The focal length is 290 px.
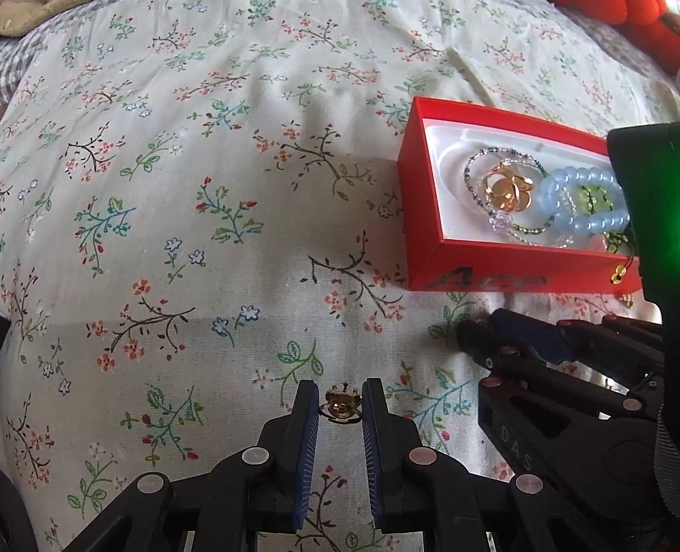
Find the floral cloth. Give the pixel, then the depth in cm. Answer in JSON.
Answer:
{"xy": [204, 216], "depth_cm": 18.4}

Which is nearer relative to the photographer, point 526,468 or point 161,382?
point 526,468

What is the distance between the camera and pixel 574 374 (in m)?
0.163

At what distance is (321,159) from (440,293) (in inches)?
4.28

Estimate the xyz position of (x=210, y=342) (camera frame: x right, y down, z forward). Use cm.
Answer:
(-6.3, 3.1, 15.4)

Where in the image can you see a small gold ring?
(340,405)

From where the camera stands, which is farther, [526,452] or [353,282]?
[353,282]

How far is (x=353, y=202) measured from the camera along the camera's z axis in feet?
0.639

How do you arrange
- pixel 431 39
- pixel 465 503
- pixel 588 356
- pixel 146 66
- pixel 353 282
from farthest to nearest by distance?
pixel 431 39 > pixel 146 66 > pixel 353 282 > pixel 588 356 > pixel 465 503

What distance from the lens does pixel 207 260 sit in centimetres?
17.2

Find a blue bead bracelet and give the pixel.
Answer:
[552,192]

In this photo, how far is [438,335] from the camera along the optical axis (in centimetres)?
17.1

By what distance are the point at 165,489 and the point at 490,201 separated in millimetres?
181

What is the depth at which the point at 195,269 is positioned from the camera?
17.0 cm

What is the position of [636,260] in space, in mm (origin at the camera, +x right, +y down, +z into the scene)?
(162, -12, 134)

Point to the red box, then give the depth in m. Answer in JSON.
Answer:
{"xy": [506, 114], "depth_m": 0.167}

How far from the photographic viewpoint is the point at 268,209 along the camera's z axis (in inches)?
7.40

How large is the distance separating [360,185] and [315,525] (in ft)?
0.610

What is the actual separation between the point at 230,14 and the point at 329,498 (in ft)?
1.462

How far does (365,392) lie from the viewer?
0.107 metres

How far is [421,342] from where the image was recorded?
6.63 inches

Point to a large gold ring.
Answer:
(506, 189)
